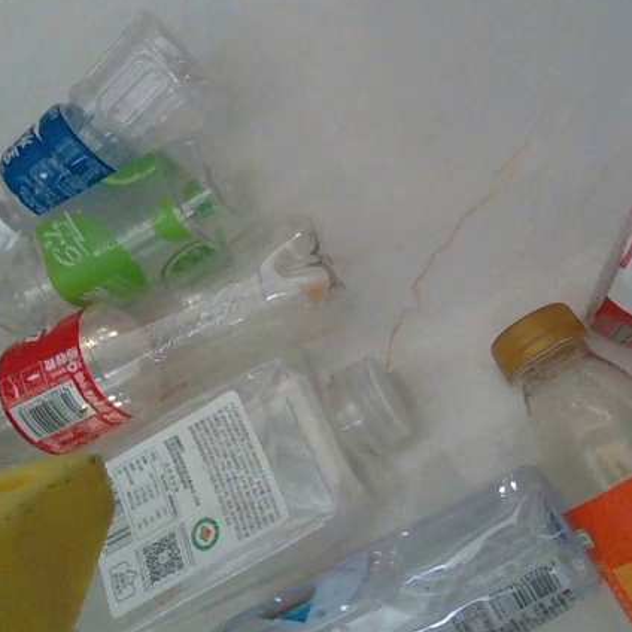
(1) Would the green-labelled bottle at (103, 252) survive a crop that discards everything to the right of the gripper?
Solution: yes
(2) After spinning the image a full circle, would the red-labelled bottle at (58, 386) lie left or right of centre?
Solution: left
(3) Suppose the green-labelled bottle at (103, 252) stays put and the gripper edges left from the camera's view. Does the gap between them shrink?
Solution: yes
